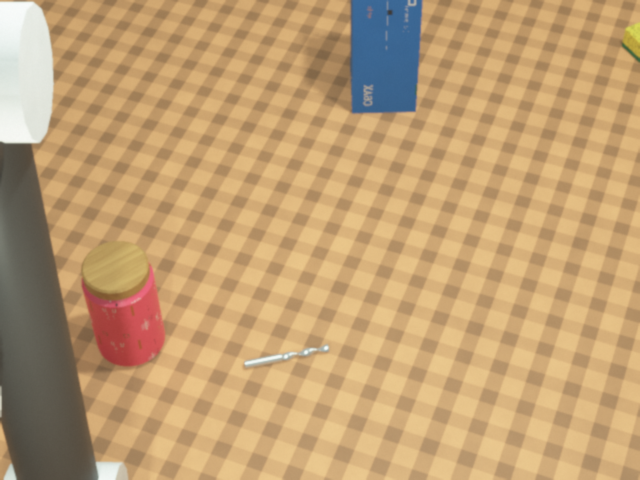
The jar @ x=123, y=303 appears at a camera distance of 1.170 meters.
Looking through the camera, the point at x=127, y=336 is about 1.206 meters away.
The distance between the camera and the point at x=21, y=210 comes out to 0.783 meters.
